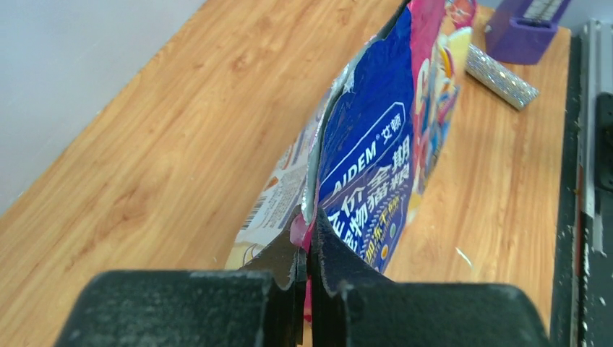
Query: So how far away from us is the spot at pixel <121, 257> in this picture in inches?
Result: 15.7in
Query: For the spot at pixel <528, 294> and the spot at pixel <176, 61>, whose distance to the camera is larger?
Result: The spot at pixel <176, 61>
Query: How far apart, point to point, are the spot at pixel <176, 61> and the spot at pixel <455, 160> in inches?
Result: 19.8in
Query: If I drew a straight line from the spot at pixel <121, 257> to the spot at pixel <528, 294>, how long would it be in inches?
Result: 20.5in
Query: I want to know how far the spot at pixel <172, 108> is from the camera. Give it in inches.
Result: 20.1in
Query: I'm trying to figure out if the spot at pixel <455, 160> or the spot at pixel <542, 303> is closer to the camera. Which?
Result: The spot at pixel <542, 303>
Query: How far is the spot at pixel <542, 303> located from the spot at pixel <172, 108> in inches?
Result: 23.4in
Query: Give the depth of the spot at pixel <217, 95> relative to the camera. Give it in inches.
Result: 20.6in
